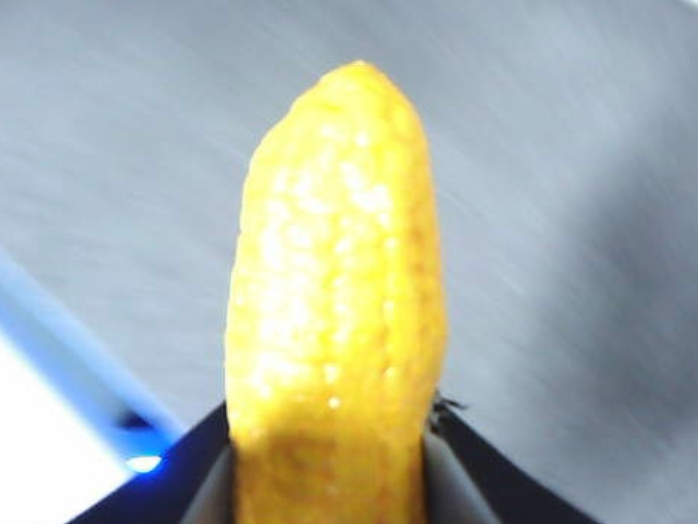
Q1. Which one is closer up, the surface at [404, 49] or the surface at [333, 412]? Answer in a sentence.
A1. I'd say the surface at [333, 412].

Q2. Calculate the distance from the surface at [87, 361] to the surface at [404, 49]. Answer in a sentence.
A2. The distance is about 20.4cm.

Q3. What depth would a depth sensor at the camera report for the surface at [395, 498]? Tell me briefly.
A3. 10.3cm from the camera.

Q4. is the surface at [493, 373] closer than 60cm to the camera
Return a boolean.
A4. true

Q5. what depth is the surface at [337, 170] at
Answer in a sentence.
A5. It's 10.3cm away.

